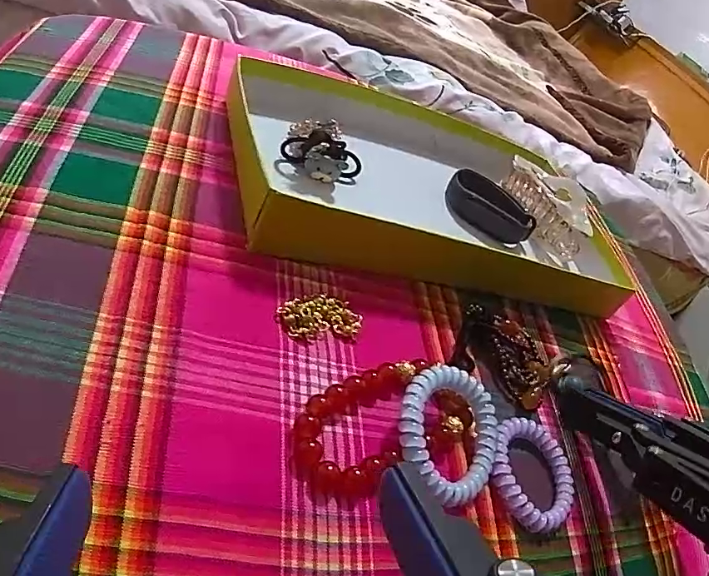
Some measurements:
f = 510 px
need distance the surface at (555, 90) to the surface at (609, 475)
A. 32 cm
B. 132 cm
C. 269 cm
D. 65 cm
B. 132 cm

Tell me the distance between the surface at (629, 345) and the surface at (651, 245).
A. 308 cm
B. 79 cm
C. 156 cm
B. 79 cm

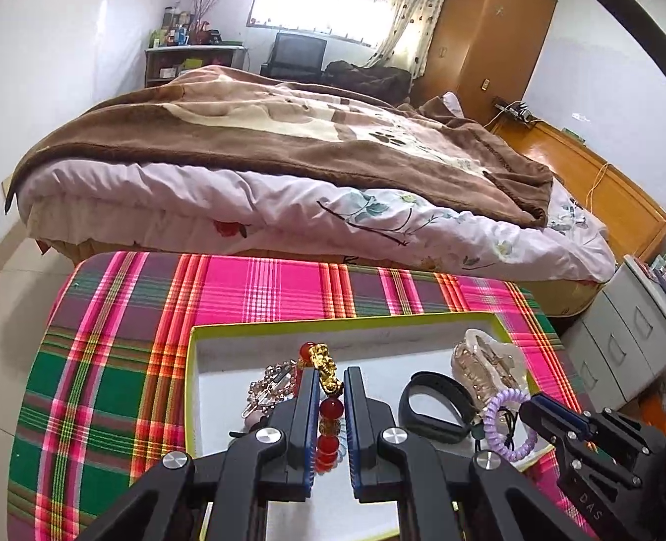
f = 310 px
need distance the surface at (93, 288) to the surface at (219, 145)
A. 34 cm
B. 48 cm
B. 48 cm

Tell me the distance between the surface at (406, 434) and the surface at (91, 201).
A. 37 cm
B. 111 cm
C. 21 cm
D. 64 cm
D. 64 cm

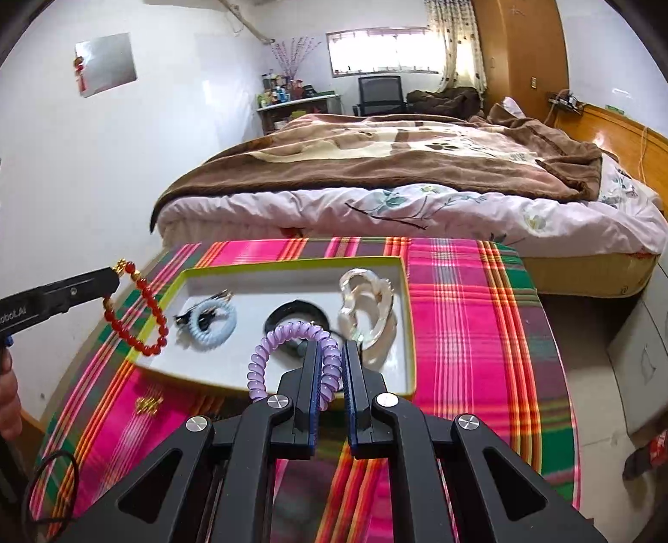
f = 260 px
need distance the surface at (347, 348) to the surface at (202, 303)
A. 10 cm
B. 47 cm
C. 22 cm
C. 22 cm

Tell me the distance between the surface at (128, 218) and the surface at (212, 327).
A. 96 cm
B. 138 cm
B. 138 cm

